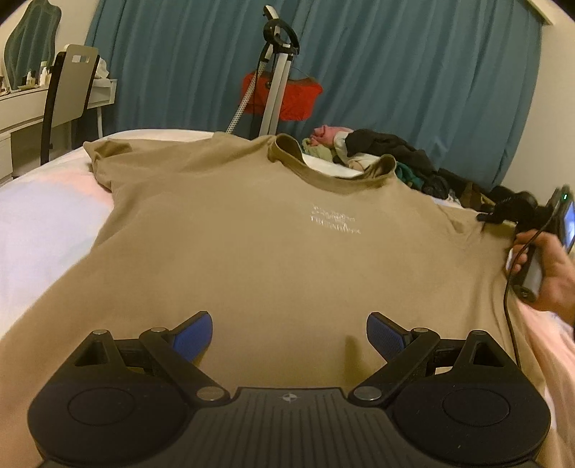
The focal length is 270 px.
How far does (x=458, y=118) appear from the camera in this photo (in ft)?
4.387

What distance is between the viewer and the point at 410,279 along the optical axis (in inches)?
9.14

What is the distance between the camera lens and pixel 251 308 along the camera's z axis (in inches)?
6.41

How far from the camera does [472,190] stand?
126.6cm

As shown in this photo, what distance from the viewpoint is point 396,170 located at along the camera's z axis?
1109 millimetres

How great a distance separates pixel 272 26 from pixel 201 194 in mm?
806

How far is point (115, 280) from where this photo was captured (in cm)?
14.4

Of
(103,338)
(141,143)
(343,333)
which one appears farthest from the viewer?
(141,143)

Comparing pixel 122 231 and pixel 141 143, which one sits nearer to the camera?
pixel 122 231

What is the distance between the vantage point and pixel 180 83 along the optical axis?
4.050 feet

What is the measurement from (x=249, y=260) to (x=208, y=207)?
0.078 meters

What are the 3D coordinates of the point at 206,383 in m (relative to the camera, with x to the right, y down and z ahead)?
(-0.023, 0.037, 0.064)

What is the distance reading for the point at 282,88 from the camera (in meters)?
0.892

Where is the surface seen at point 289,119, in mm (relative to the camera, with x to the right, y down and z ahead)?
(0, -577, 1100)

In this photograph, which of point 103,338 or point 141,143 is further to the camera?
point 141,143

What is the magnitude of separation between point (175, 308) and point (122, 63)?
5.921 feet

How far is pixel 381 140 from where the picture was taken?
109.3 cm

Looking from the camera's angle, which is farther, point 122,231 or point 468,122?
point 468,122

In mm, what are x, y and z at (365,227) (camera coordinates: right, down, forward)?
(84, -24, 289)

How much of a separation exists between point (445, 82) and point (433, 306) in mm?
1700

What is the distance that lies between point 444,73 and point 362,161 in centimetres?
94.1

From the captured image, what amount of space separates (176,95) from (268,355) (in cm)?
160.8

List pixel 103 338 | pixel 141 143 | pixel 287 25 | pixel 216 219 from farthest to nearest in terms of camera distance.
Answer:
pixel 287 25, pixel 141 143, pixel 216 219, pixel 103 338
